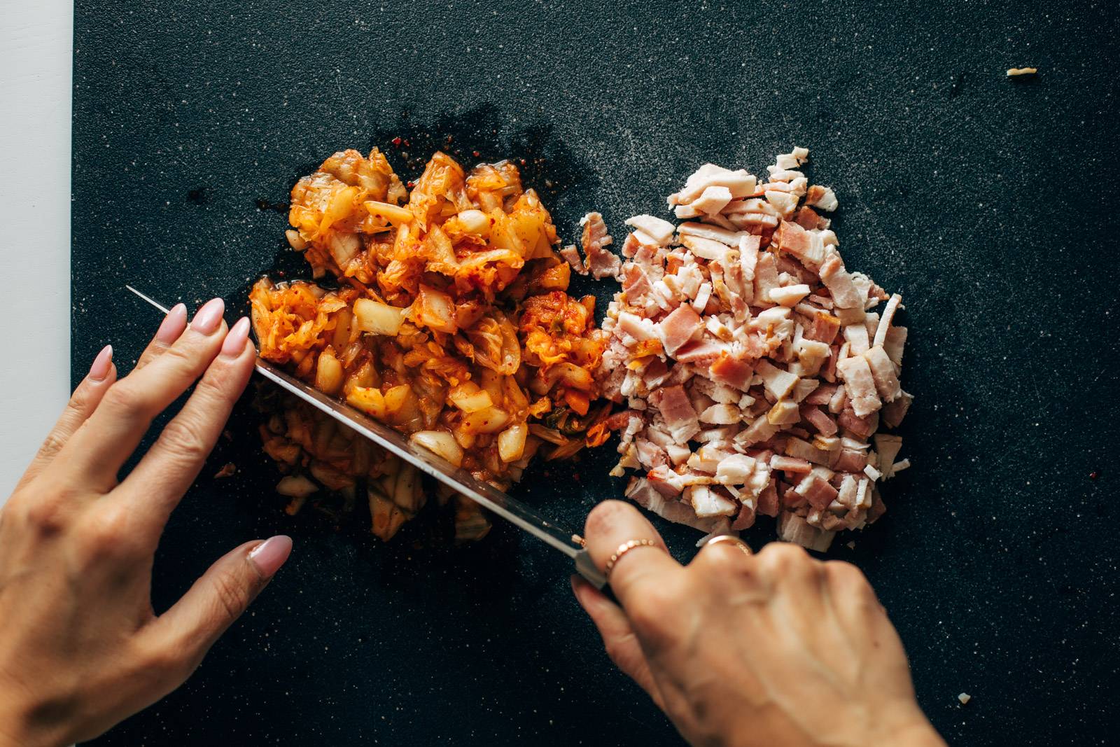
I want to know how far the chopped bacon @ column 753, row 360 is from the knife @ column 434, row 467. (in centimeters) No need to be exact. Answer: About 12cm
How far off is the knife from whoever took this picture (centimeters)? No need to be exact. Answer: About 35cm
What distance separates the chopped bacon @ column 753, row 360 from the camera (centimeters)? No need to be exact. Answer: About 36cm
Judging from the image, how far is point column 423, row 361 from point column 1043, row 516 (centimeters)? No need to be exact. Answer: About 25cm
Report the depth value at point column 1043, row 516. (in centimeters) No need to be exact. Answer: About 38cm
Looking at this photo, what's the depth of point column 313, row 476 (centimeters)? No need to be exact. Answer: About 39cm
